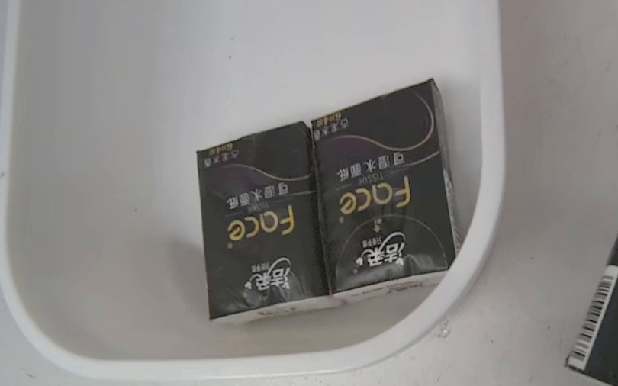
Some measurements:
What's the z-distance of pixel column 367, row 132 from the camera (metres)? 0.184
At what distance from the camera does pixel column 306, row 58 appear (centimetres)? 22.3
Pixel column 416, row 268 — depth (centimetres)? 16.4
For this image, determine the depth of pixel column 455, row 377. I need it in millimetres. 170
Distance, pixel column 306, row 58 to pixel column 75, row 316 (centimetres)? 12.7
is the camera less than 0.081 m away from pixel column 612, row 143 no
